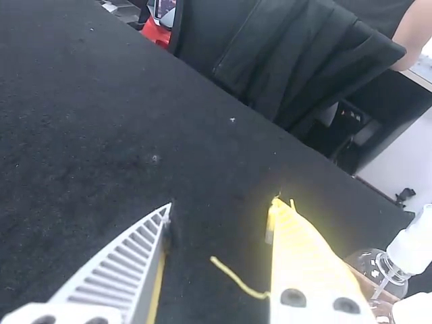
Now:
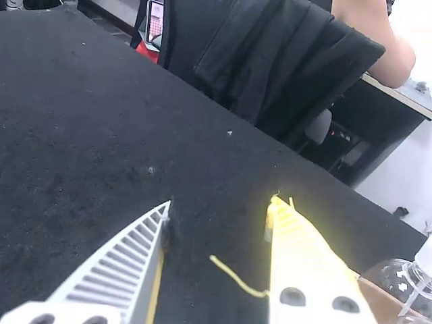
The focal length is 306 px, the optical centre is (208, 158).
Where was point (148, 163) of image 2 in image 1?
[153, 151]
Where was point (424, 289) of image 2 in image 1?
[393, 277]
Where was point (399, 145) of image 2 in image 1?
[411, 125]
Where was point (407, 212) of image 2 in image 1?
[414, 194]
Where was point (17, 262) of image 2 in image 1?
[36, 243]
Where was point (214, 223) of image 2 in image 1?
[213, 208]
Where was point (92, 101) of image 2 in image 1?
[101, 90]
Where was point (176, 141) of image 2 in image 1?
[180, 129]
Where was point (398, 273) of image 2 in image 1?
[372, 261]
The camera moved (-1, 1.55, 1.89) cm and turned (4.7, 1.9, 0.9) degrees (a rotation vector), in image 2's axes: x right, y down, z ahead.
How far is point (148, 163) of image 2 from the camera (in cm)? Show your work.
Same point in image 1: (153, 151)
Lens distortion: small
With the camera's turn undone = (153, 151) rotated by (-4.7, -1.9, -0.9) degrees = (142, 177)
Shift in y = 177 − 163 = 14 px
Pixels from centre = 177 − 158 = 19 px
Depth = (focal length × move down − pixels from centre × move ahead) / shift = (306 × 1.55 − 19 × 1.89) / 14 = (474.3 − 35.91) / 14 = 438.39 / 14 = 31.3 cm
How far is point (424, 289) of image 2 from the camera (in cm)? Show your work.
Same point in image 1: (393, 277)
Lens distortion: small
With the camera's turn undone = (393, 277) rotated by (-4.7, -1.9, -0.9) degrees = (388, 301)
Shift in x = 388 − 424 = -36 px
Pixels from centre = 388 − 208 = 180 px
Depth = (focal length × move right − pixels from centre × move ahead) / shift = (306 × (-1) − 180 × 1.89) / (-36) = (-306 − 340.2) / (-36) = -646.2 / (-36) = 18.0 cm
